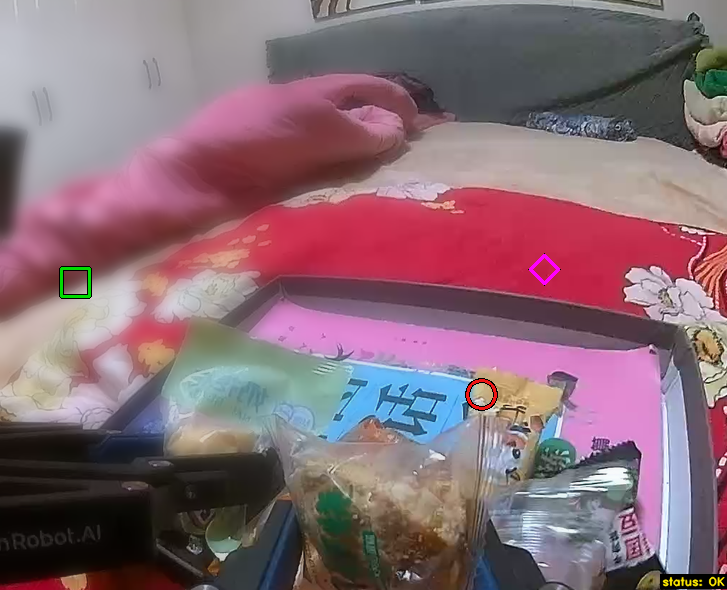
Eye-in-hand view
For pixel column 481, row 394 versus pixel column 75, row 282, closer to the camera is pixel column 481, row 394.
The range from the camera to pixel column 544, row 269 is 37.1 cm.
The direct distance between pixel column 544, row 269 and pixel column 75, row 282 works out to 73.0 cm.
